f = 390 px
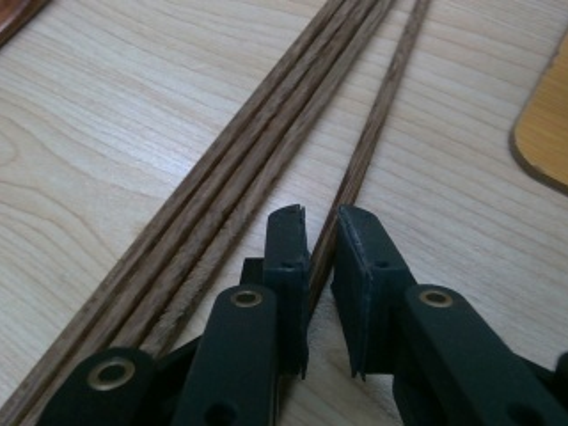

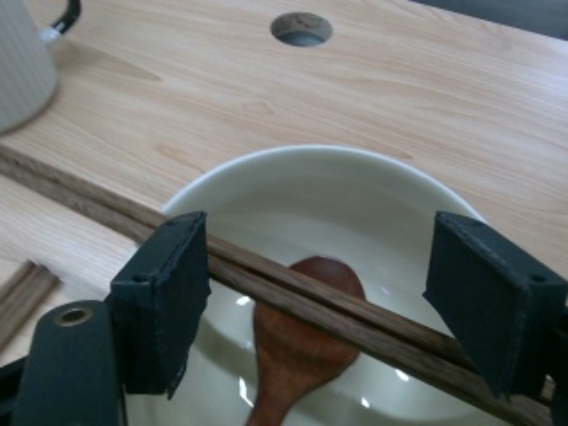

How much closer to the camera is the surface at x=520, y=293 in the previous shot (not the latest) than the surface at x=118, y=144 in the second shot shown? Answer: 125 millimetres.
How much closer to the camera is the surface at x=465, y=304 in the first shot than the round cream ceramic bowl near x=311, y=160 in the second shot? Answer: 77 millimetres.
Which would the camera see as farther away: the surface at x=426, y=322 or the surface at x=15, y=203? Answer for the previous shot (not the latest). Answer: The surface at x=15, y=203.
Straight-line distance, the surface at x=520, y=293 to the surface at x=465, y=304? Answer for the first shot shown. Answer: ~55 millimetres.
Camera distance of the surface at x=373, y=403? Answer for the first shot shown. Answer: ~100 millimetres.
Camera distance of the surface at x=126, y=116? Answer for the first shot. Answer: ~135 millimetres.
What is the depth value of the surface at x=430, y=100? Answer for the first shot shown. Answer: ~131 millimetres.
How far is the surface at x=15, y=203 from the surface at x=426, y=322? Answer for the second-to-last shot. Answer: ~130 millimetres.
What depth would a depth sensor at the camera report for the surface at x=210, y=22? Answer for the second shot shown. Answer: ~308 millimetres.
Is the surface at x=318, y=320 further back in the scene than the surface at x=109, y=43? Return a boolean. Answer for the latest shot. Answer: False
